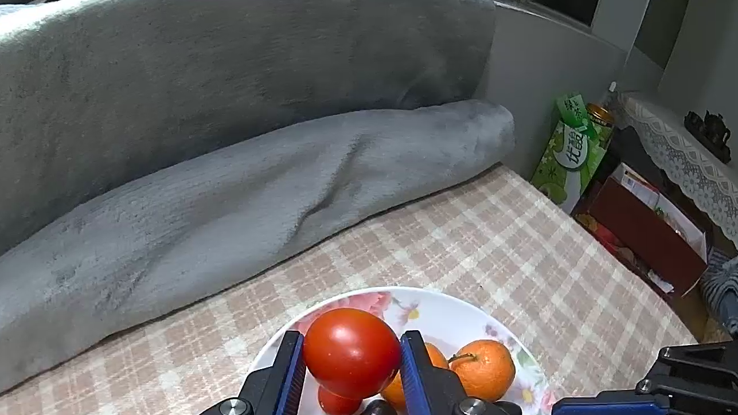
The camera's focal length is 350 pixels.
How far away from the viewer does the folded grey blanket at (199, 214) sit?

21.4cm

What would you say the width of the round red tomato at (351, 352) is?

3.1cm

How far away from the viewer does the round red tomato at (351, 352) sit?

10.2cm

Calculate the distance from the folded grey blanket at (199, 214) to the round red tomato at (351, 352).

15.9cm

